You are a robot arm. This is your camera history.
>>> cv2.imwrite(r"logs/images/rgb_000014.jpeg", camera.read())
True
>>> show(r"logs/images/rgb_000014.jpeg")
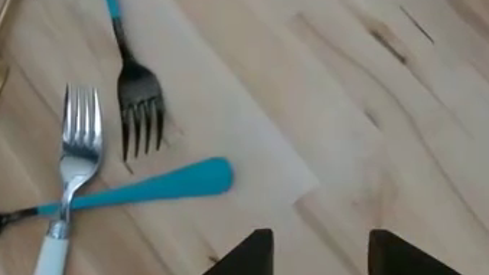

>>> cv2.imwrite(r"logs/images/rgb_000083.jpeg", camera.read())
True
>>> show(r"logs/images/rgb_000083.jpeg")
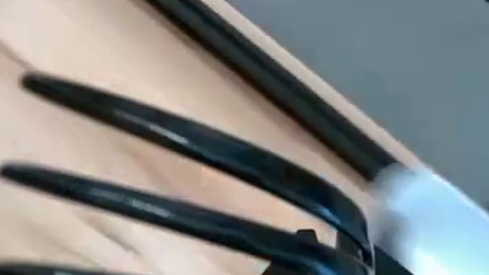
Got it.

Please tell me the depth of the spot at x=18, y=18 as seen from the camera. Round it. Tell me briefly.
Around 36 centimetres.
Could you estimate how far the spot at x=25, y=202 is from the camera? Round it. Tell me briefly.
30 centimetres.
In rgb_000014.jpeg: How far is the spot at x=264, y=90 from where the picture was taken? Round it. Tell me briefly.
27 centimetres.
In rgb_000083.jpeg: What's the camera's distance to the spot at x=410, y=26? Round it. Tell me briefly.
The spot at x=410, y=26 sits about 151 centimetres away.
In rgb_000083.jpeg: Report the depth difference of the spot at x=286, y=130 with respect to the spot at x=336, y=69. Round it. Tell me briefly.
Looks like -104 centimetres.
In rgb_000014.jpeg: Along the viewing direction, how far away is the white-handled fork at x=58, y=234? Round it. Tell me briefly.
Somewhere near 27 centimetres.
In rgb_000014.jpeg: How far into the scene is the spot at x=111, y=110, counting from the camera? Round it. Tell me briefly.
Approximately 29 centimetres.
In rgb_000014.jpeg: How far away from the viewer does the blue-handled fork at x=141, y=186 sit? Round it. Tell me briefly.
Estimated at 27 centimetres.
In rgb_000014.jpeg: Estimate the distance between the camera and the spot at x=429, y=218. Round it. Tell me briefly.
About 24 centimetres from the camera.
